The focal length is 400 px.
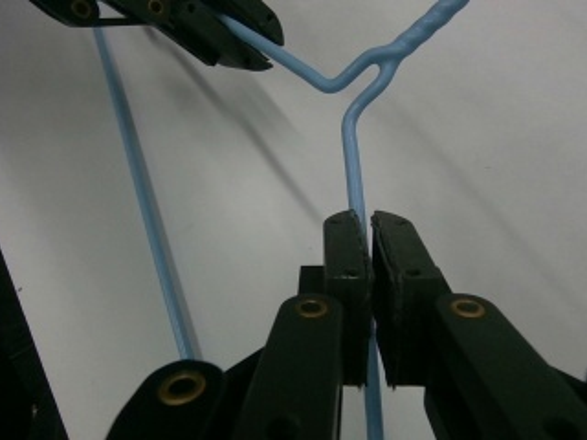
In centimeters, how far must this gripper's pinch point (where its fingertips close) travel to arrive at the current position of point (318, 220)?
5.7

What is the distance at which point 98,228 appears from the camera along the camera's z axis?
178 millimetres

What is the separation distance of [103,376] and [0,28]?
7.89 inches

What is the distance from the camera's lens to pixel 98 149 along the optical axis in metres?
0.194

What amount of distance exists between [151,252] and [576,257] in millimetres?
172

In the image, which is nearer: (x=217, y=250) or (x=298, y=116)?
(x=217, y=250)

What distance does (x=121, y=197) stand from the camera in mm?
183

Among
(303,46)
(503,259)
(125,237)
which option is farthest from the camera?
(303,46)

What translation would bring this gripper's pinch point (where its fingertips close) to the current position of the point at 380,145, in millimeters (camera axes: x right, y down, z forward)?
(20, -40, 66)

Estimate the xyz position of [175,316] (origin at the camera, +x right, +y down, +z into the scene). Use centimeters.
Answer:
(-4.5, 3.7, 15.8)

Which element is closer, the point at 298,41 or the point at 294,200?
the point at 294,200

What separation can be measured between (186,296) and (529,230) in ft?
0.463

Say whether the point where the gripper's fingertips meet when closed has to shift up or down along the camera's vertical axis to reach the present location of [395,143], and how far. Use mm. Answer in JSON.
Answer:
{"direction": "up", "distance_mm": 41}

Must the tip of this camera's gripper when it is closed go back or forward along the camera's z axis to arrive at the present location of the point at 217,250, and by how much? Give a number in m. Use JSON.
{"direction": "forward", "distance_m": 0.057}

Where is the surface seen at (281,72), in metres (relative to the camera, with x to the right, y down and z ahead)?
(-0.006, -0.074, 0.199)

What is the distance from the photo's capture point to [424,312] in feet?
0.232

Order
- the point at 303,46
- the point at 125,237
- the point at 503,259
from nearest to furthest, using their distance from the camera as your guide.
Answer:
the point at 503,259
the point at 125,237
the point at 303,46

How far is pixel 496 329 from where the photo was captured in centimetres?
5.9

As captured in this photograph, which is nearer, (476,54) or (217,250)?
(217,250)

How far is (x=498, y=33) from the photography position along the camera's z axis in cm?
19.4

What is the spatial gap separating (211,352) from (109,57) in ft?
0.530

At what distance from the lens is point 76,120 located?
202mm

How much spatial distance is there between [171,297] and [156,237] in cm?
2.8

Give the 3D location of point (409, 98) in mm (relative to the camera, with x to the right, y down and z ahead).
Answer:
(56, -58, 185)

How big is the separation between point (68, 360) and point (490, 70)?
223 millimetres

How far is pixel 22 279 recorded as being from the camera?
17.3cm

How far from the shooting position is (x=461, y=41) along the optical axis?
0.195m
